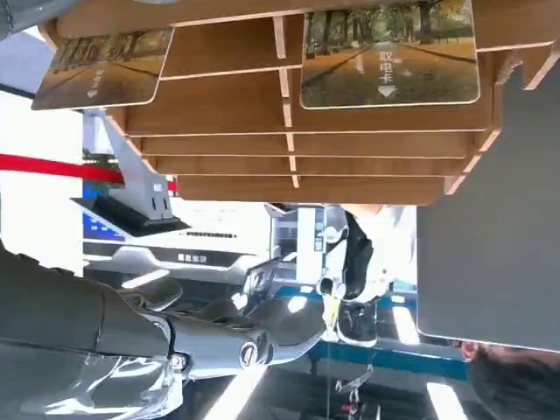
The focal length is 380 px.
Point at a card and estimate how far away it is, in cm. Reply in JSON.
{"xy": [389, 54], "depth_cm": 12.7}
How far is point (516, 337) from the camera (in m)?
0.281
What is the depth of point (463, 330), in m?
0.293
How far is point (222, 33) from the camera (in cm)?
17.6
